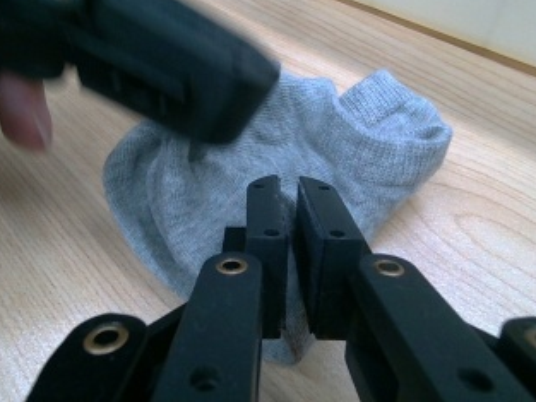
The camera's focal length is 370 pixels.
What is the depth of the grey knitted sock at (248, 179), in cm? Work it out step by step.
Physical size ≈ 9.2 cm
Opposite edges: (118, 221), (440, 120)
Size in the image = √((440 − 118)² + (221 − 120)²) = 337 px
Depth = focal length × physical size / size in the image = 370 × 9.2 / 337 = 10.1 cm
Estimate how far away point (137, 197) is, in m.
0.10
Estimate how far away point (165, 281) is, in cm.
10.0
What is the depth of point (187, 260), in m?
0.10
